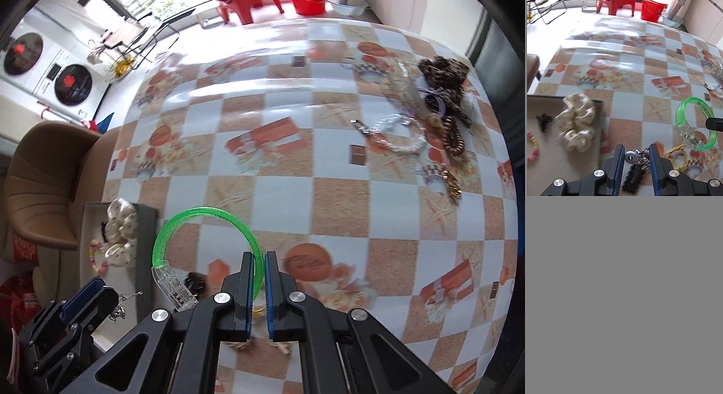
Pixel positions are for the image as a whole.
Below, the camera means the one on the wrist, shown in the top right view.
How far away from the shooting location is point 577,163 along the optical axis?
20.7 cm

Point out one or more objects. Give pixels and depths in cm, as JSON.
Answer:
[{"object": "grey bead", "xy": [629, 157], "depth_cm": 12.2}, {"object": "small black clip", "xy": [543, 120], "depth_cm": 22.7}, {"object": "black hair clip", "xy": [634, 177], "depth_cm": 20.5}, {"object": "cream scrunchie", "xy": [577, 121], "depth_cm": 21.6}, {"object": "shallow box", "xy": [527, 98], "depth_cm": 23.3}]

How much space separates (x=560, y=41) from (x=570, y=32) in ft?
3.40

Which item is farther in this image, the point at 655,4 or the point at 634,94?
the point at 655,4

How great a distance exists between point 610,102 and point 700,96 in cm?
23.7

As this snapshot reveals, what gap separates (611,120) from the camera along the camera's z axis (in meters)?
0.26

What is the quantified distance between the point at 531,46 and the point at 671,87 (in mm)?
1568

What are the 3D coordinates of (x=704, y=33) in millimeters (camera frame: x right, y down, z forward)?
(790, -694, 1082)

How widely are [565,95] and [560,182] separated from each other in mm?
245

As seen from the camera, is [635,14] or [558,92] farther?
[635,14]

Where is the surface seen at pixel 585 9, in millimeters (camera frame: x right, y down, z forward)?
(-614, -1339, 1616)

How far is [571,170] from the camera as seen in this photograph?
0.20 metres

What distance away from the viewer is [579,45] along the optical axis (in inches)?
14.35

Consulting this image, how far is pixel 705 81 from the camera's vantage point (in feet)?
1.17

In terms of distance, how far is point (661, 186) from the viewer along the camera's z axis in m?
0.06

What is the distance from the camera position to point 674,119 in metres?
0.28

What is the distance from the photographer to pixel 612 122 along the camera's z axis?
10.23 inches

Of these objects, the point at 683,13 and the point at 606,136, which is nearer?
the point at 606,136
